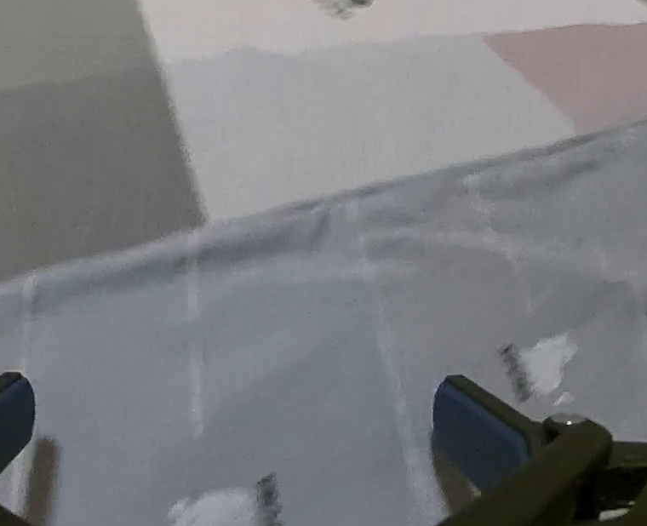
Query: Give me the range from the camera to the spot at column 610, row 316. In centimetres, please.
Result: It's 20 cm away.
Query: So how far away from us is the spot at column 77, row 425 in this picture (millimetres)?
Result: About 159 mm from the camera.
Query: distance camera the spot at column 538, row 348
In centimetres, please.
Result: The depth is 19 cm.
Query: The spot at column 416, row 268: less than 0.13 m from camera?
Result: No.
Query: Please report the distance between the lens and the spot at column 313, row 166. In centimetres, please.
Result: Close to 24 cm.
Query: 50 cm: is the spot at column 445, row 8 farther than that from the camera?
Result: No.
